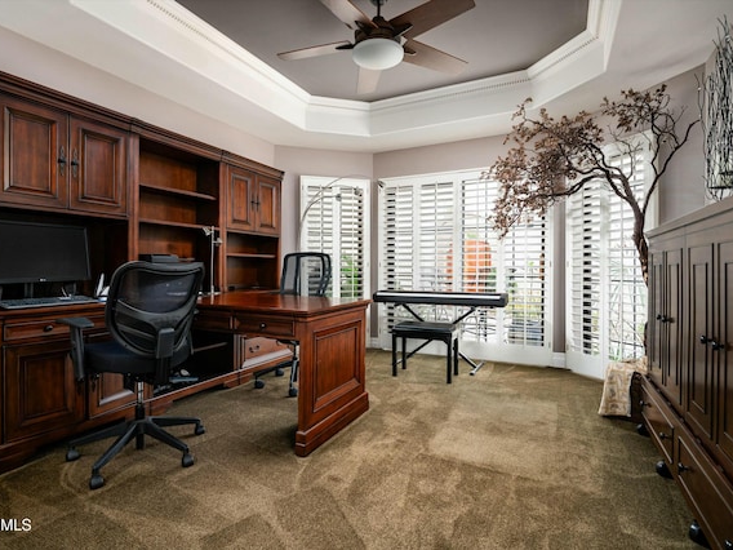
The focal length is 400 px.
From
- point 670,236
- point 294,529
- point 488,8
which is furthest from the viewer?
point 488,8

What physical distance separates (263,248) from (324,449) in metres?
3.02

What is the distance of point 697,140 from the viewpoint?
127 inches

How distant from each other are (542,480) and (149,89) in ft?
14.0

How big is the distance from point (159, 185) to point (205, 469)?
2704mm

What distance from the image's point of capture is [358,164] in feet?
18.3

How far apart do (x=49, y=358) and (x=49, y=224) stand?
1.00 m

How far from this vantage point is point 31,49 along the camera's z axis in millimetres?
2761

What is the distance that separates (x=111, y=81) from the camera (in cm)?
330

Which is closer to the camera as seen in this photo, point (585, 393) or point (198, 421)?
point (198, 421)

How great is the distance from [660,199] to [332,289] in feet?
11.8

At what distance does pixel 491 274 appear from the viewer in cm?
489

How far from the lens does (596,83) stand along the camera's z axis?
3555 millimetres

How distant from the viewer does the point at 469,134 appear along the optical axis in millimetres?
4908

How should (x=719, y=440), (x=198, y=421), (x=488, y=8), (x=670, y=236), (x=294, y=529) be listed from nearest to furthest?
(x=719, y=440)
(x=294, y=529)
(x=670, y=236)
(x=198, y=421)
(x=488, y=8)

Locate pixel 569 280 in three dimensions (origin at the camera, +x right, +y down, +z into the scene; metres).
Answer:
(2.21, 0.06, 4.47)

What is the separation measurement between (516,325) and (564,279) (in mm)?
740

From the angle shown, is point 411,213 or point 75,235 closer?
point 75,235

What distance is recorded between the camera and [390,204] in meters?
5.48

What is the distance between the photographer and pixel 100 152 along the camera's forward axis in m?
2.81

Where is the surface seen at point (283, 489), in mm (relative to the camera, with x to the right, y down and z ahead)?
(-415, 1067, 1983)

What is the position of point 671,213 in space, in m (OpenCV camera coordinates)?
(2.58, -0.52, 3.50)

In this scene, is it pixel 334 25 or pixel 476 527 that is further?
pixel 334 25
